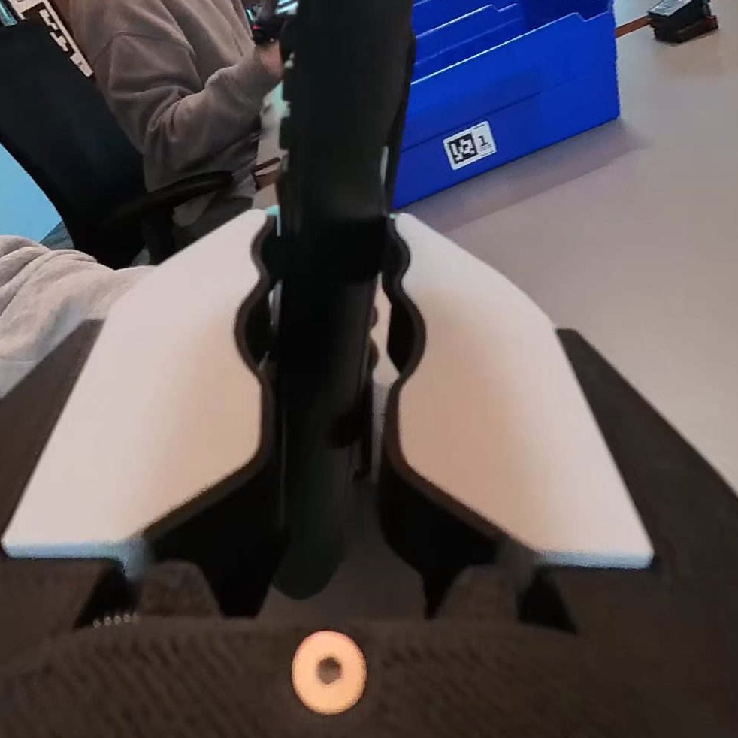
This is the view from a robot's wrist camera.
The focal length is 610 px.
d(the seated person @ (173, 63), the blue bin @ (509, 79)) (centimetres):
69.7
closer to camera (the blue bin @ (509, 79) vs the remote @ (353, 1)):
remote
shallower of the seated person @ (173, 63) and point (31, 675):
point (31, 675)
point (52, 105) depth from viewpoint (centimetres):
113.6
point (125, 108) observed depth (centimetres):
96.5
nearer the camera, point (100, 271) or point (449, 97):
point (100, 271)
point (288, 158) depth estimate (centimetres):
10.9
